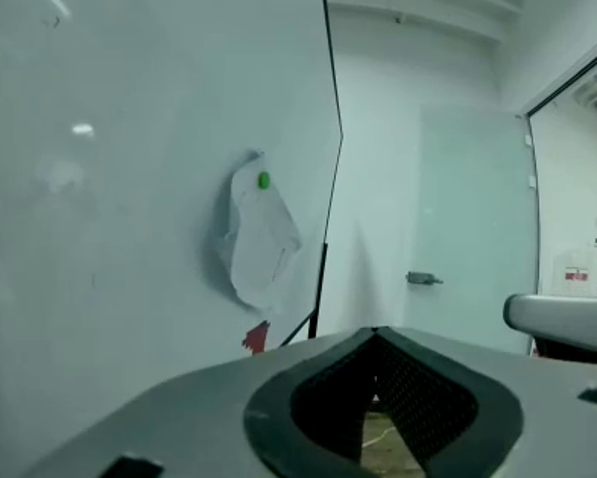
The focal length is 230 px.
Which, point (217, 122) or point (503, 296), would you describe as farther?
point (503, 296)

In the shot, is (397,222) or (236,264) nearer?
(236,264)

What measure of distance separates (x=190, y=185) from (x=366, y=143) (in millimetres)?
1536

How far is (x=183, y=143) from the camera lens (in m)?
0.217

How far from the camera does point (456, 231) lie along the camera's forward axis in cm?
124.7

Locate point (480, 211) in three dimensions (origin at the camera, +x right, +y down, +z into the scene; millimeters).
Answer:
(1176, -164, 1175)

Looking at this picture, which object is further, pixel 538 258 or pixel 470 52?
pixel 470 52

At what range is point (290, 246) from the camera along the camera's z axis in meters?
0.546

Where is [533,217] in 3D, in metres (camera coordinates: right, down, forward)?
(1.535, -0.109, 0.998)

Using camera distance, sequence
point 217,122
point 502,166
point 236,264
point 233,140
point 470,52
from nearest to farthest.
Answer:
point 217,122 → point 233,140 → point 236,264 → point 502,166 → point 470,52

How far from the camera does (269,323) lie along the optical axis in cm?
52.6

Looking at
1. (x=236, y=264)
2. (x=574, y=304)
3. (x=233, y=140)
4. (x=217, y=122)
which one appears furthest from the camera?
(x=236, y=264)

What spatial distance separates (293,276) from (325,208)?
1.445 feet

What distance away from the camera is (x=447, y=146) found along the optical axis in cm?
128.2

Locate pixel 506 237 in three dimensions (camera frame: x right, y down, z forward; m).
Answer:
(1.335, 0.021, 1.096)

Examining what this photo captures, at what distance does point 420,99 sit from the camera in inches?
56.30

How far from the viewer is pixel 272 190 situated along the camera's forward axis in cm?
43.1

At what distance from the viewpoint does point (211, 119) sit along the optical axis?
0.798 ft

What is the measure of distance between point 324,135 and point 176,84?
63.2cm

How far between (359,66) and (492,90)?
124.3 centimetres

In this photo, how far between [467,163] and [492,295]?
94.3cm

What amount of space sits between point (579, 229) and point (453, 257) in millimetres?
1487

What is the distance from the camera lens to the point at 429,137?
1.343 metres
